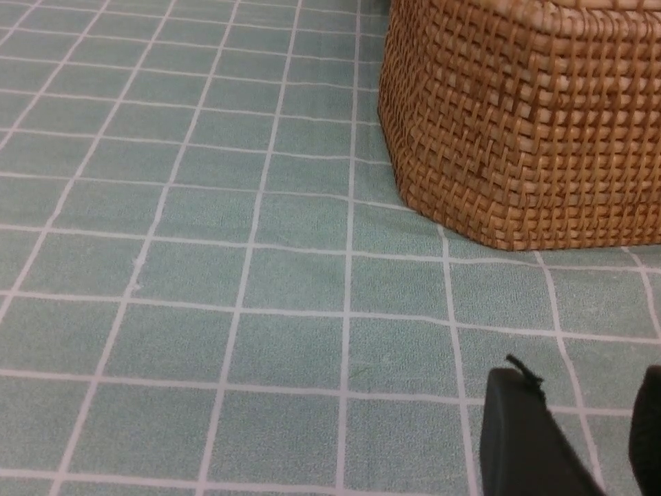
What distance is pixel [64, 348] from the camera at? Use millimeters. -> 252
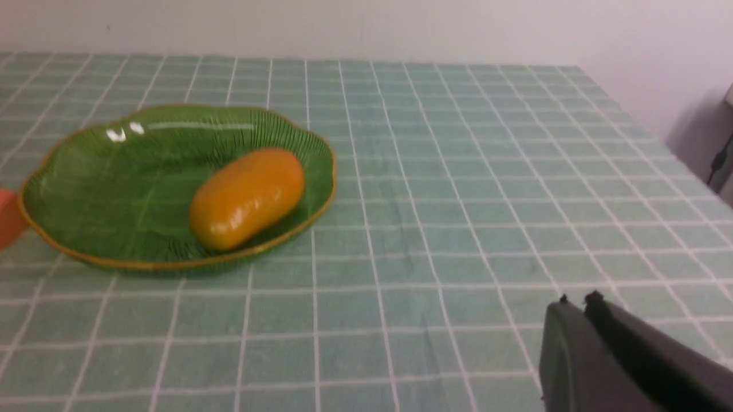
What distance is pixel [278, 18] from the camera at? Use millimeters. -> 695
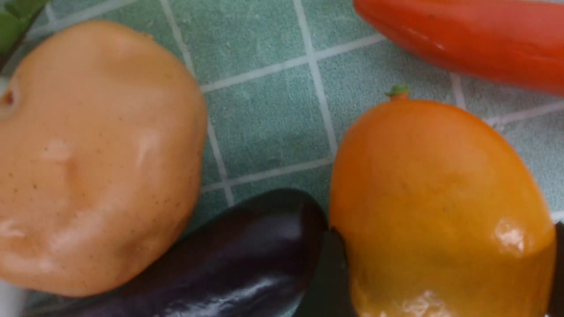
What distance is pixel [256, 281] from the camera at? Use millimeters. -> 133
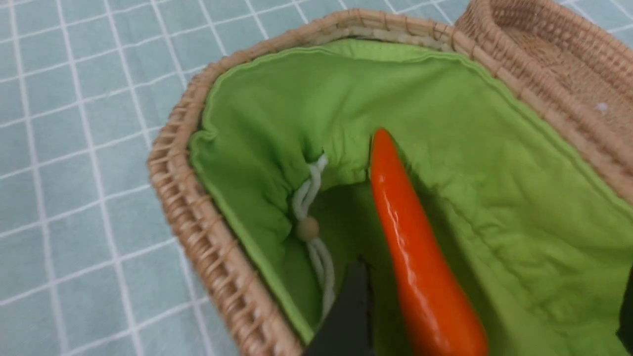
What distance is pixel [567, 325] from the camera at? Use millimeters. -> 229
